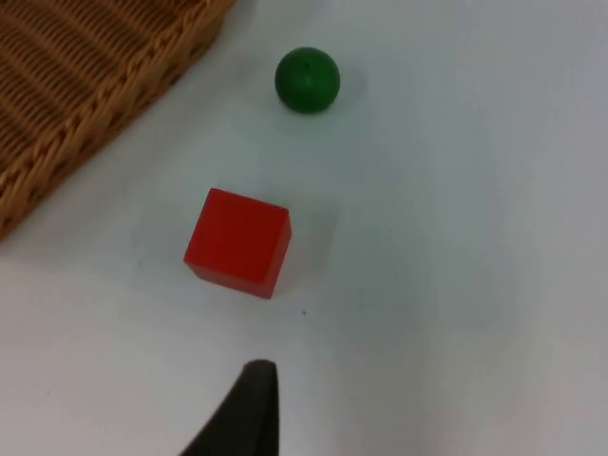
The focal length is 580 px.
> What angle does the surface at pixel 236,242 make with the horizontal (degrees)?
1°
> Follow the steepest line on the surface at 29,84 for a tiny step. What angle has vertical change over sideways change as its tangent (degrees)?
1°
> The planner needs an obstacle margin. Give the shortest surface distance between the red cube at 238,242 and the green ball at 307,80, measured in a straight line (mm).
83 mm
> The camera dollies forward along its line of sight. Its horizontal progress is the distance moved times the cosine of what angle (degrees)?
71°
